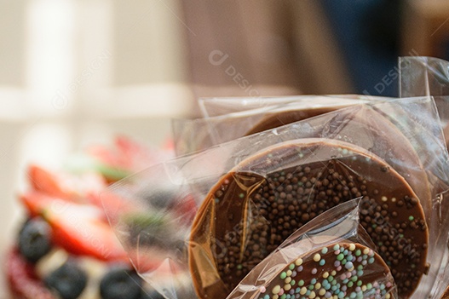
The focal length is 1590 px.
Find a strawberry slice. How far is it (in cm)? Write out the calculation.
Location: (83, 232)
Opposite edges: (44, 210), (127, 256)
Span in pixels = sqrt((127 - 44)^2 + (256 - 210)^2) = 95 px
Actual span ≈ 3.9 cm
Distance = focal length * actual span / span in pixels = 1590 * 3.9 / 95 = 65.3 cm
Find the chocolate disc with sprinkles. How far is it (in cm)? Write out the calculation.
Location: (296, 204)
Opposite edges: (192, 226), (417, 198)
Span in pixels = sqrt((417 - 192)^2 + (226 - 198)^2) = 227 px
Actual span ≈ 6.8 cm
Distance = focal length * actual span / span in pixels = 1590 * 6.8 / 227 = 47.6 cm
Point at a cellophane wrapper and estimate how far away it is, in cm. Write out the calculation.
Location: (256, 164)
Opposite edges: (118, 233), (444, 146)
Span in pixels = sqrt((444 - 118)^2 + (233 - 146)^2) = 337 px
Actual span ≈ 10.3 cm
Distance = focal length * actual span / span in pixels = 1590 * 10.3 / 337 = 48.6 cm
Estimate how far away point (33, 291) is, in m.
0.65
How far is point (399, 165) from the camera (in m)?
0.48
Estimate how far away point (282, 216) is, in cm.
48.1
